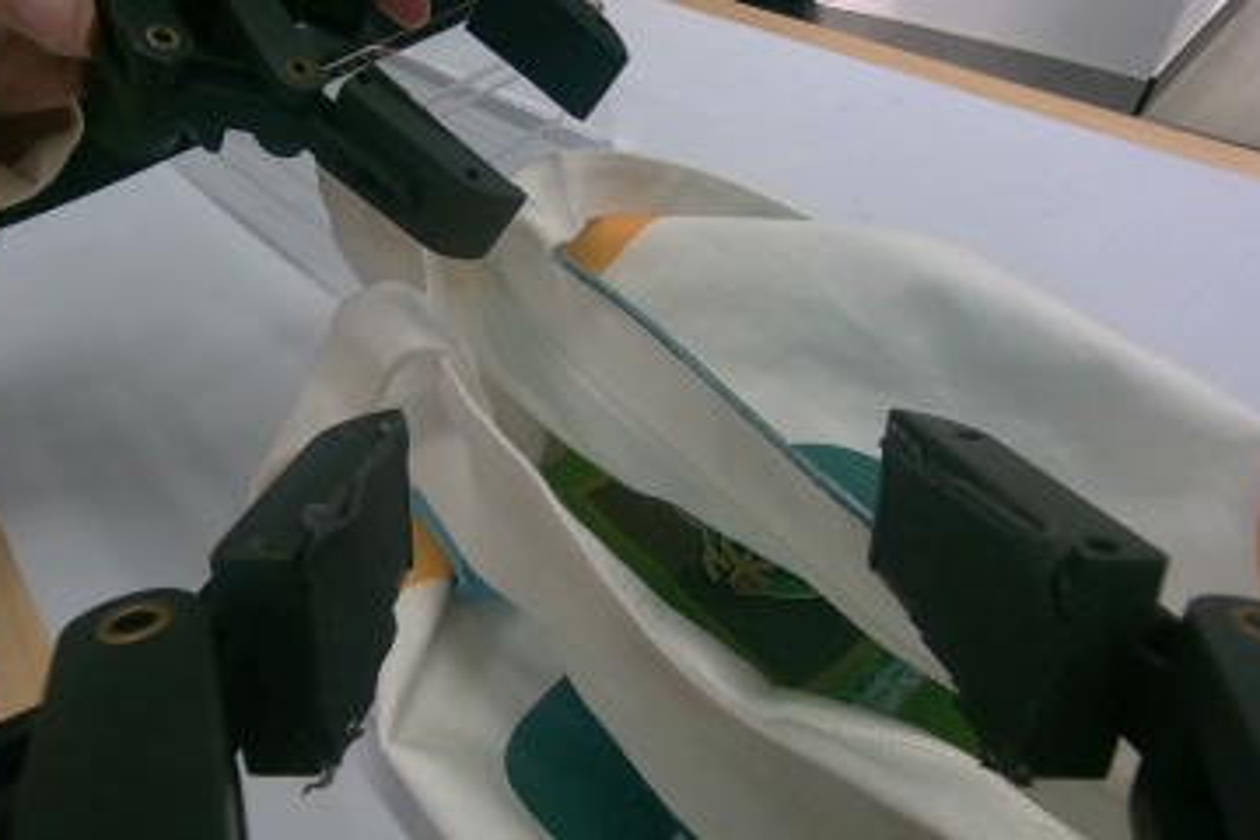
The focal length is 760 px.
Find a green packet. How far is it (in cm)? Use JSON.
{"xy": [757, 607], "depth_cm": 21.9}
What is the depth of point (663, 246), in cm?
25.1
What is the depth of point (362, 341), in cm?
19.1
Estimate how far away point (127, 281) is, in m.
0.39
